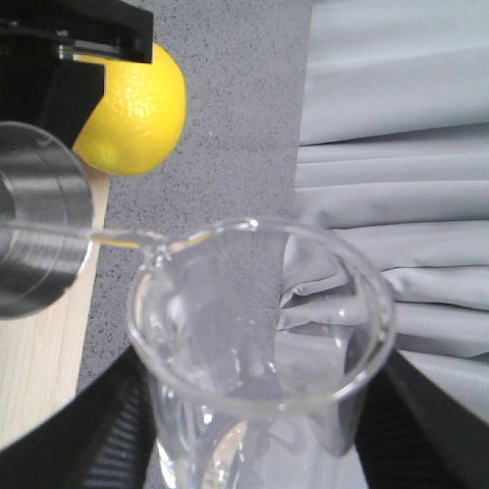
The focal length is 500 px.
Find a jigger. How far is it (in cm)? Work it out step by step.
Location: (1, 173)
Edge pixels: (12, 122), (12, 317)
Size in the image = 317 - 122 = 195 px
True size: about 4.6 cm
Depth = focal length * true size / size in the image = 500 * 4.6 / 195 = 11.8 cm
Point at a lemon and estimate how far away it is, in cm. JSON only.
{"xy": [130, 132], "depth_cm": 24.9}
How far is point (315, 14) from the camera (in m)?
0.652
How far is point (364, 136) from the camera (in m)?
0.606
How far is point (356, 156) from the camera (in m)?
0.605
